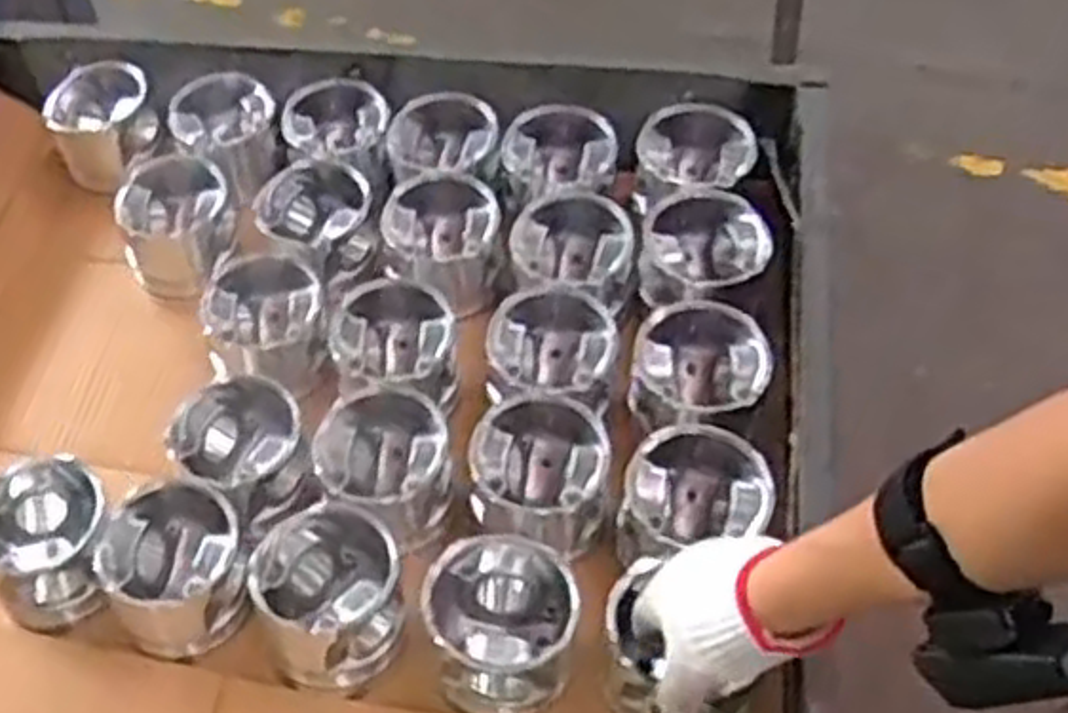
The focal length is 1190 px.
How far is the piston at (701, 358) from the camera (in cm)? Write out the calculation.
Edge pixels: (629, 366), (775, 366)
True size: about 10.5 cm
Apparent size = 775 - 629 = 146 px
Depth = focal length * true size / apparent size = 1190 * 10.5 / 146 = 85.6 cm
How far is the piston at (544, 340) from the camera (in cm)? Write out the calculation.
Edge pixels: (484, 347), (620, 347)
True size: about 10.0 cm
Apparent size = 620 - 484 = 136 px
Depth = focal length * true size / apparent size = 1190 * 10.0 / 136 = 87.5 cm
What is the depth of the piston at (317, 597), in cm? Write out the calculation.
Edge pixels: (325, 500), (325, 692)
True size: about 12.5 cm
Apparent size = 692 - 500 = 192 px
Depth = focal length * true size / apparent size = 1190 * 12.5 / 192 = 77.5 cm
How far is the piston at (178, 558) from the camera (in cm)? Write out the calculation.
Edge pixels: (172, 477), (171, 661)
True size: about 12.3 cm
Apparent size = sqrt((172 - 171)^2 + (661 - 477)^2) = 184 px
Depth = focal length * true size / apparent size = 1190 * 12.3 / 184 = 79.5 cm
